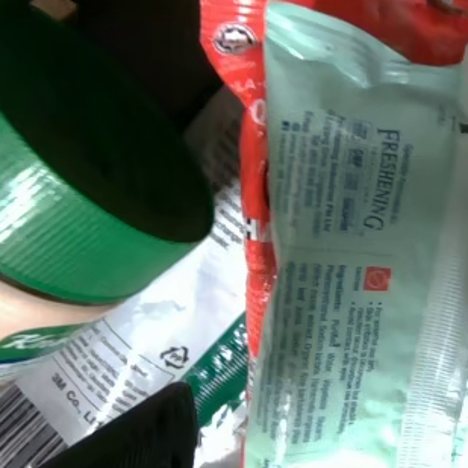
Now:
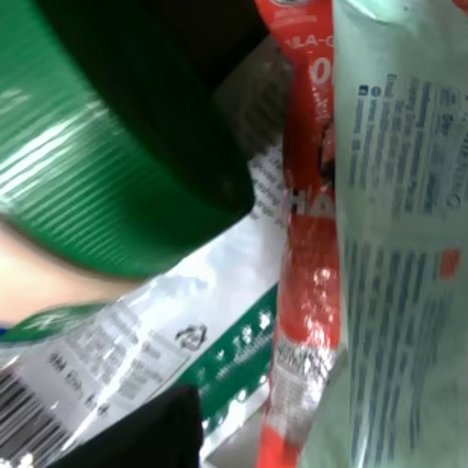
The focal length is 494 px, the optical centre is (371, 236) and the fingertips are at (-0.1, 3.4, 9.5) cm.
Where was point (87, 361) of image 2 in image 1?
[83, 380]
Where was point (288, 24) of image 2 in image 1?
[231, 71]
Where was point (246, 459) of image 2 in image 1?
out of view
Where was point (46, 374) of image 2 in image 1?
[49, 393]
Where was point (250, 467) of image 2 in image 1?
out of view
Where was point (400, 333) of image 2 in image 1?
[325, 335]
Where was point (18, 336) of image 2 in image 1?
[3, 355]
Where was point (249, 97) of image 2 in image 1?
[214, 135]
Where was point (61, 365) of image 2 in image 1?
[62, 384]
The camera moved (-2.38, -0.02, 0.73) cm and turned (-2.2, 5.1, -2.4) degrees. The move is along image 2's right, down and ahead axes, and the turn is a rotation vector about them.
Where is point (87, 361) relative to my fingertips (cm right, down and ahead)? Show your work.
Same point in image 1: (83, 380)
Lens distortion: small
With the camera's turn undone = (83, 380) rotated by (2.2, -5.1, 2.4) degrees = (18, 354)
Parallax in x = 18 - 87 = -69 px
Pixels from centre = 18 - 371 = -353 px
Depth = (focal length * move right - pixels from centre * move ahead) / parallax = (494 * (-2.38) - (-353) * 0.73) / (-69) = (-1175.72 - (-257.69)) / (-69) = -918.03 / (-69) = 13.3 cm
Right of the camera = (x - centre x) * depth / focal length = (87 - 371) * 13.3 / 494 = -7.6 cm
Down from the camera = (y - centre y) * depth / focal length = (361 - 236) * 13.3 / 494 = 3.4 cm
From the fingertips = (right, down, depth) - fingertips = (-7.6, 3.4, 13.3) - (-0.1, 3.4, 9.5) = (-7.5, 0.0, 3.8) cm
Would closing now pinch that exact spot? no
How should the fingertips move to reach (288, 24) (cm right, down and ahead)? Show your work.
Same point in image 1: (231, 71)
Lens distortion: small
With the camera's turn undone = (231, 71) rotated by (2.2, -5.1, 2.4) degrees = (188, 37)
Parallax in x = 188 - 288 = -100 px
Pixels from centre = 188 - 371 = -183 px
Depth = (focal length * move right - pixels from centre * move ahead) / parallax = (494 * (-2.38) - (-183) * 0.73) / (-100) = (-1175.72 - (-133.59)) / (-100) = -1042.13 / (-100) = 10.4 cm
Right of the camera = (x - centre x) * depth / focal length = (288 - 371) * 10.4 / 494 = -1.7 cm
Down from the camera = (y - centre y) * depth / focal length = (24 - 236) * 10.4 / 494 = -4.5 cm
From the fingertips = (right, down, depth) - fingertips = (-1.7, -4.5, 10.4) - (-0.1, 3.4, 9.5) = (-1.6, -7.9, 0.9) cm
Would closing now pinch that exact spot? no
